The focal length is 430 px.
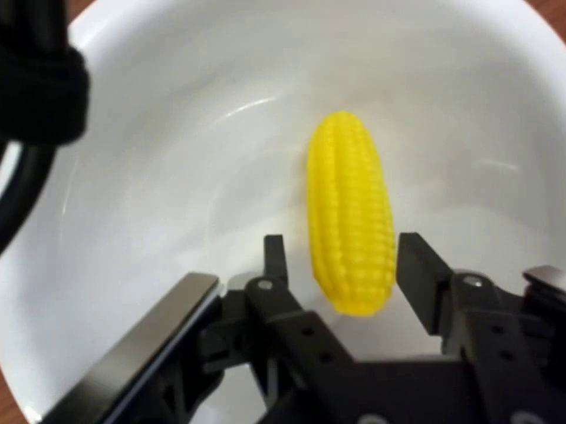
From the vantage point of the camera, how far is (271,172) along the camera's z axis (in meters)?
0.20

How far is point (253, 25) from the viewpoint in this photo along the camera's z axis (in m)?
0.16

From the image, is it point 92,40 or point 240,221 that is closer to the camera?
point 92,40

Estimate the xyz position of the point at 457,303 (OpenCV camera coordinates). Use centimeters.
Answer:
(4.5, 2.4, 11.4)

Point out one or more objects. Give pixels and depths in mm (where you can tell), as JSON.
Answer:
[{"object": "cable", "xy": [13, 88]}, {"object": "white bowl", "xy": [161, 171], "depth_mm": 193}]

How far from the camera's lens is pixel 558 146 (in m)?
0.15

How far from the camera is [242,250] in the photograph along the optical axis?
0.678 ft

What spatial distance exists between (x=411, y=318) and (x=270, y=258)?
0.05 meters

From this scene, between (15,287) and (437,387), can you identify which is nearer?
(437,387)

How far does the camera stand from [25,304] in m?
0.15

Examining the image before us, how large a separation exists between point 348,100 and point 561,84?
0.254 ft

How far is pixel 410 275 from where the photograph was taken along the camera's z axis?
14.2cm

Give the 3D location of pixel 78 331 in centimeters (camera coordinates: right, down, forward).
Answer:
(-7.7, 4.5, 16.2)

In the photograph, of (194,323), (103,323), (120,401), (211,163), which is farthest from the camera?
(211,163)

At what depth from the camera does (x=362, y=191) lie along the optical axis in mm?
164

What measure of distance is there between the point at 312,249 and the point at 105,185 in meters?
0.09

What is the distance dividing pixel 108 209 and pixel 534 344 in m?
0.16

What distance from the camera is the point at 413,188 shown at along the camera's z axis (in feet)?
0.64
